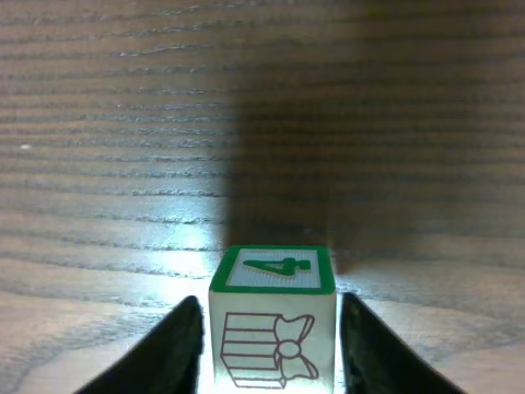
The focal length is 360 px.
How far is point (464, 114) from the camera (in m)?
0.095
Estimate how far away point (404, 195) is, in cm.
10.2
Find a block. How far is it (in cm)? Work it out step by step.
Location: (271, 288)
Edges: (210, 319), (335, 319)
Span in pixels = 335 - 210 = 125 px
True span ≈ 2.9 cm
Distance from the camera = focal length * true span / span in pixels = 360 * 2.9 / 125 = 8.4 cm
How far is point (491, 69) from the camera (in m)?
0.092
